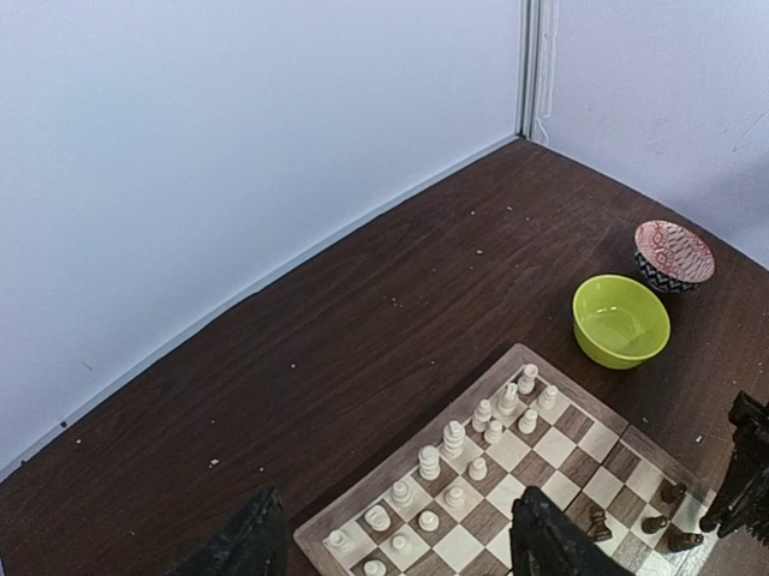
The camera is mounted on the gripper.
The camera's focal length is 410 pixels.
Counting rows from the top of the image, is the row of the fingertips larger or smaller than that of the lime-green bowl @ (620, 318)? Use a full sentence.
The row number is larger for the fingertips.

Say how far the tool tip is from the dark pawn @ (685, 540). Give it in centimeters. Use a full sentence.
Right now, the dark pawn @ (685, 540) is 29.9 cm from the gripper tips.

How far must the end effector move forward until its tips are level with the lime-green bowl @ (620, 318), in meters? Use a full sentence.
Looking down the gripper's axis, the fingertips are behind the lime-green bowl @ (620, 318) by 0.314 m.

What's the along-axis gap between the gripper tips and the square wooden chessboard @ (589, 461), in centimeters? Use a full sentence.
Along where the gripper points, the separation between its tips and the square wooden chessboard @ (589, 461) is 16.3 cm.

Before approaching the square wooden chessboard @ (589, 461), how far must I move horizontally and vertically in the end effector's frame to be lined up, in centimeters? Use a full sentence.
To line the gripper up with the square wooden chessboard @ (589, 461) in its own frame, it should move 16.9 cm to the right and 17.2 cm down.

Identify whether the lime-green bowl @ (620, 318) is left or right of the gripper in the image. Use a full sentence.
Relative to the end effector, the lime-green bowl @ (620, 318) falls on the right.

